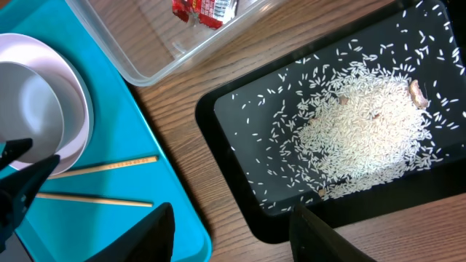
Q: how far forward along the approach axis is the teal tray at x=67, y=230 relative to the finger tips
A: 19.9 cm.
Q: On which side, left or right, of the fingers is the teal tray at x=67, y=230?
A: Left.
Q: How far is the wooden chopstick at x=151, y=159 in front of your fingers, counting only the direction they point?
A: 19.6 cm.
Q: The wooden chopstick at x=151, y=159, left of the hand or right of it?
A: Left.
